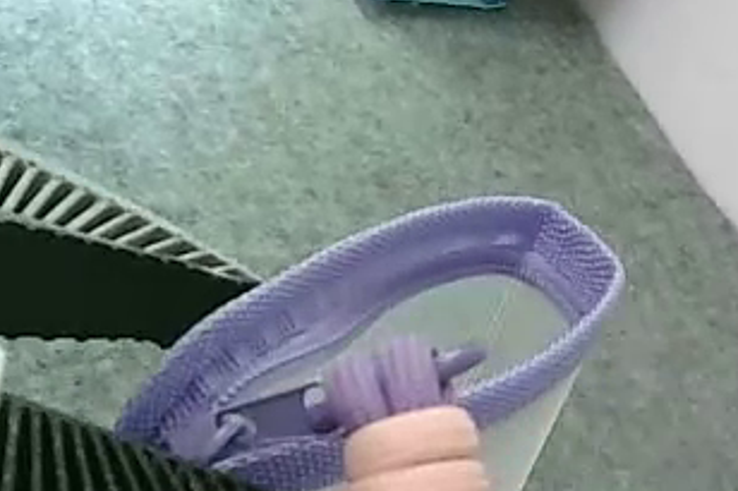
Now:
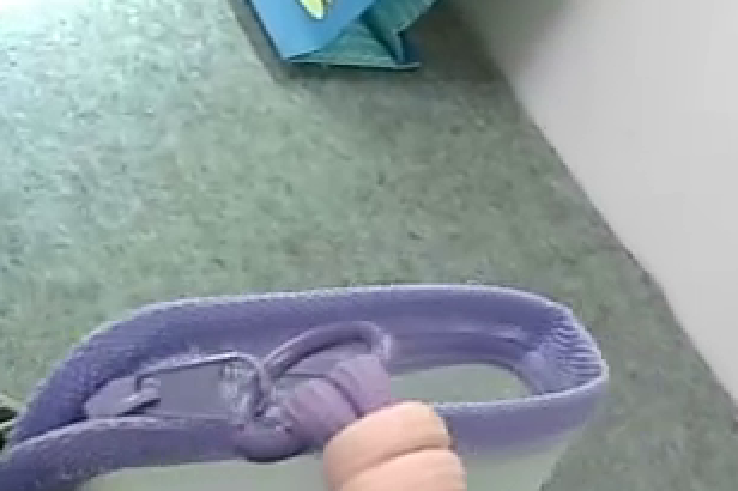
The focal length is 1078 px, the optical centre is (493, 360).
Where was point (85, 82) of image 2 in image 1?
[183, 13]
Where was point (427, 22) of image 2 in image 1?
out of view
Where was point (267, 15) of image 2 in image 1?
out of view
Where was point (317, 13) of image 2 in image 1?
out of view
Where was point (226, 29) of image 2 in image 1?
out of view
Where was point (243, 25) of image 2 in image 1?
out of view
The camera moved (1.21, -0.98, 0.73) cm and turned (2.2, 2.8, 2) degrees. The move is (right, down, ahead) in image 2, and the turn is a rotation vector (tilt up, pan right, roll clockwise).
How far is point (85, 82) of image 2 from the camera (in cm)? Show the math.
Same point in image 1: (183, 13)
Lens distortion: small
Corrected for the turn = (183, 13) rotated by (-2.2, -2.8, -2) degrees = (118, 65)
Shift in x = 118 - 85 = 33 px
Pixels from centre = 118 - 493 = -375 px
Depth = (focal length × move right - pixels from centre × move ahead) / shift = (1078 × 1.21 - (-375) × 0.73) / 33 = (1304.38 - (-273.75)) / 33 = 1578.13 / 33 = 47.8 cm
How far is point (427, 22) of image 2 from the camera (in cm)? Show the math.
Same point in image 1: out of view, so can't triangulate
Estimated depth ≈ 62.6 cm
